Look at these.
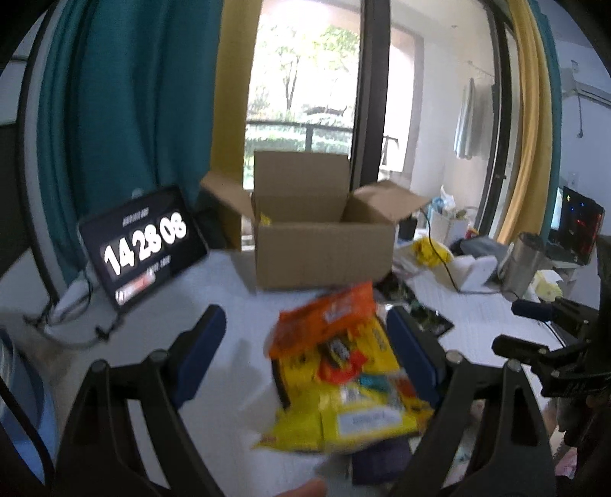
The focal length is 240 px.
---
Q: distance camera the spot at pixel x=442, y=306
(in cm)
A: 41
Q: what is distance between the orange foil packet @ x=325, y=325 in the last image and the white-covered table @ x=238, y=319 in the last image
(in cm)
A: 15
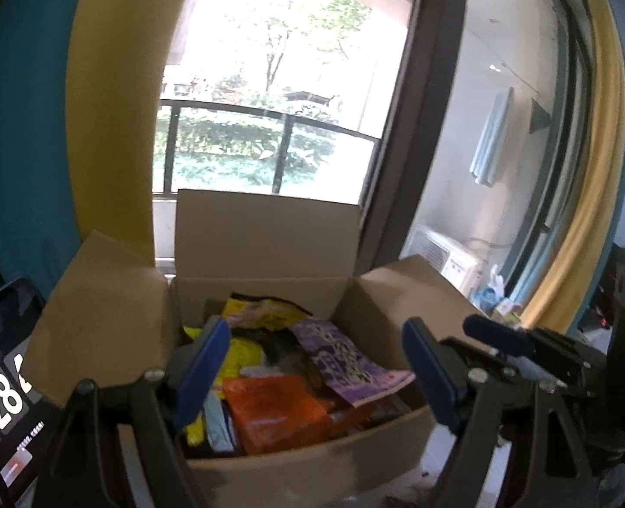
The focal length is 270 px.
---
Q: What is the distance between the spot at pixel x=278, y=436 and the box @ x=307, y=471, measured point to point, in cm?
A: 5
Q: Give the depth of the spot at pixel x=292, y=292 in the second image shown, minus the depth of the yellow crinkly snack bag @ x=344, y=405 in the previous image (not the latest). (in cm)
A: 21
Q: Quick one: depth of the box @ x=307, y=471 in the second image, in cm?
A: 15
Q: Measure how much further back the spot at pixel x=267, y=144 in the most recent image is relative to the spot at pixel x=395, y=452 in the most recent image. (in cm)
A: 137
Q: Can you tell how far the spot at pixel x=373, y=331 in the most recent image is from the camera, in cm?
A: 35
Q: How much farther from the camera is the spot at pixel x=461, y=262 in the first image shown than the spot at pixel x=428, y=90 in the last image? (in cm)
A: 14
